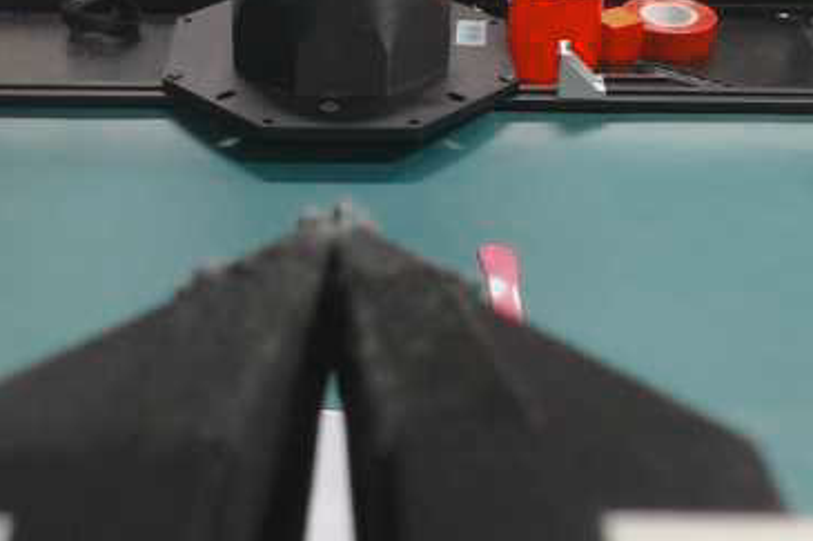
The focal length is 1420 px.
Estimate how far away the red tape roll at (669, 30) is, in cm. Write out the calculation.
Physical size ≈ 4.6 cm
Edge pixels: (642, 31), (718, 31)
Size in pixels = 718 − 642 = 76 px
Distance from the camera = focal length × physical size ÷ size in pixels = 1420 × 4.6 ÷ 76 = 85.9 cm
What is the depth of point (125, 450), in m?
0.07
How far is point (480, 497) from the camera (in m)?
0.07
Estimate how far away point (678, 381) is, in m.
0.59
